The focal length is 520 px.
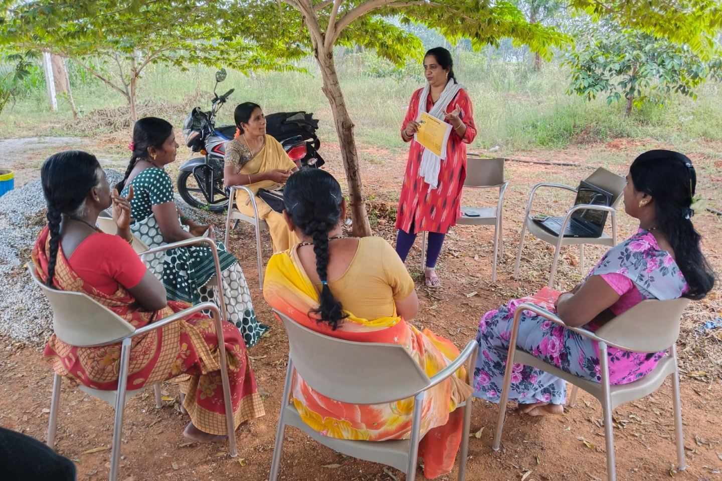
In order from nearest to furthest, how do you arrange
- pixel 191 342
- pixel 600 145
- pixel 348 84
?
pixel 191 342 < pixel 600 145 < pixel 348 84

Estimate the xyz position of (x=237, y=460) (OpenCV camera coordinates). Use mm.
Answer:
(-537, 959, 2287)

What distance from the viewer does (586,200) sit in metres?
3.74

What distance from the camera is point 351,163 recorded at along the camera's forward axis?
14.0ft

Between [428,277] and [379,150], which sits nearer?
[428,277]

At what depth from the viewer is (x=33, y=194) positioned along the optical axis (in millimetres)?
4832

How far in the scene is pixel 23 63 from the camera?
5840mm

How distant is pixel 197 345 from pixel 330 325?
77cm

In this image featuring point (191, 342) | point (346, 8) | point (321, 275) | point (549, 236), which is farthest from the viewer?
point (346, 8)

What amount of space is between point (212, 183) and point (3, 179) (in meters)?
2.00

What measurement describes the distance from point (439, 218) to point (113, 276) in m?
2.46

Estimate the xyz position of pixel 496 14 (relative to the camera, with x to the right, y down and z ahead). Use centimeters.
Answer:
(94, -157, 365)

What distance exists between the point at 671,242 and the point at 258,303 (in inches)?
105

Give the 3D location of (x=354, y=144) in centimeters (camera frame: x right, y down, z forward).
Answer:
(-5, -77, 419)

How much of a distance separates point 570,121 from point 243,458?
373 inches

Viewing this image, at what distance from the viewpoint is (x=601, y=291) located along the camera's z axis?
1865 millimetres

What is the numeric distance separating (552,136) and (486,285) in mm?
6677

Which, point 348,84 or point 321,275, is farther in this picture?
point 348,84

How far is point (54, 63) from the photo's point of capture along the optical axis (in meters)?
12.5

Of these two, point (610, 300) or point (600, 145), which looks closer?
point (610, 300)

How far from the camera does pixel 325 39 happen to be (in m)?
3.81

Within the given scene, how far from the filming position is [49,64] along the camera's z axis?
38.9 feet

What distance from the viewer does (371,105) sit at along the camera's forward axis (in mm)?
12016
